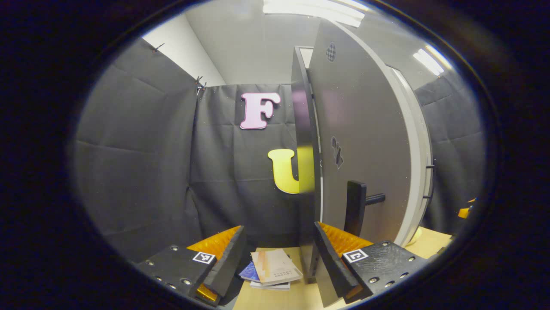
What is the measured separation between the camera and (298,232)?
0.823 meters

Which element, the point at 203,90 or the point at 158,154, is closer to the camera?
the point at 158,154

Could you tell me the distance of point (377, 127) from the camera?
0.139 metres

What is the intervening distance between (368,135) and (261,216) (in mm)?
871

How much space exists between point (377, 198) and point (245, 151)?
0.858m

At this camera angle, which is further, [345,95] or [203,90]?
[203,90]

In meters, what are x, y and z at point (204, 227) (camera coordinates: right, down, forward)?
(-0.531, 0.609, 0.816)

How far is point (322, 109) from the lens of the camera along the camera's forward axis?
14.27 inches

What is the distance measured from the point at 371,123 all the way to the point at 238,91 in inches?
43.62

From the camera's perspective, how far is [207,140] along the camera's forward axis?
2.997 feet

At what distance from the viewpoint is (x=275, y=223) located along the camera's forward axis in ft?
2.765

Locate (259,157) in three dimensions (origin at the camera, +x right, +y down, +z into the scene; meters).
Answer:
(-0.099, 0.001, 0.908)

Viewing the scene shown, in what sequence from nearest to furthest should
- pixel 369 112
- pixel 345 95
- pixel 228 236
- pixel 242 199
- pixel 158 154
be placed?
pixel 228 236, pixel 369 112, pixel 345 95, pixel 158 154, pixel 242 199

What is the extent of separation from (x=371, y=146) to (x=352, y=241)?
0.142 meters

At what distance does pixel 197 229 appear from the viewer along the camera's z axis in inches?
28.49

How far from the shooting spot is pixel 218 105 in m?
0.970

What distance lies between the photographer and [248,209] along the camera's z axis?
851mm

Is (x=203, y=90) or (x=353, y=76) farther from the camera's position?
(x=203, y=90)

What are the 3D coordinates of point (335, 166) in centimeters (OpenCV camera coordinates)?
(14.4, 2.6, 29.9)

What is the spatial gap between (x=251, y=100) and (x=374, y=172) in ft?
3.386

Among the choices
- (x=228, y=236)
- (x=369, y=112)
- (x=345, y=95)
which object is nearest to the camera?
(x=228, y=236)

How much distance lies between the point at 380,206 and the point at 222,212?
94.8cm

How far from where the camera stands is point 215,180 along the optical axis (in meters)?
0.869
